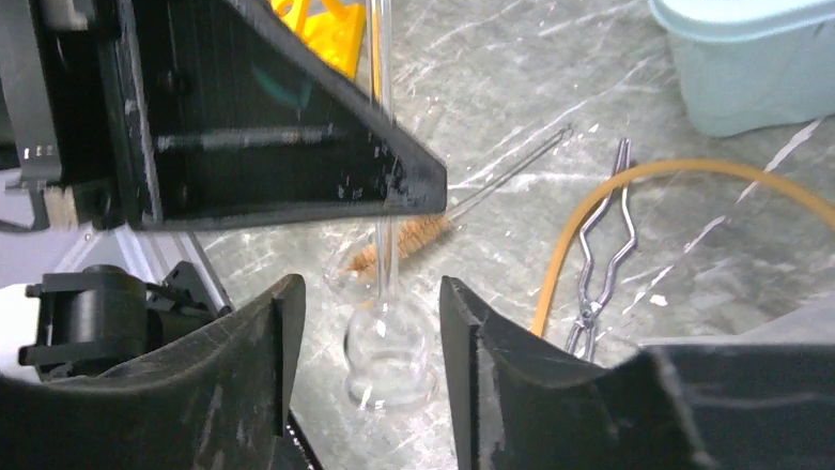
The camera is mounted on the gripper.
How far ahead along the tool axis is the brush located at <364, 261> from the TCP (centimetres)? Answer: 13.1 cm in the pointing direction.
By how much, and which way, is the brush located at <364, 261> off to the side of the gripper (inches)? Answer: Just about 0.6 in to the left.
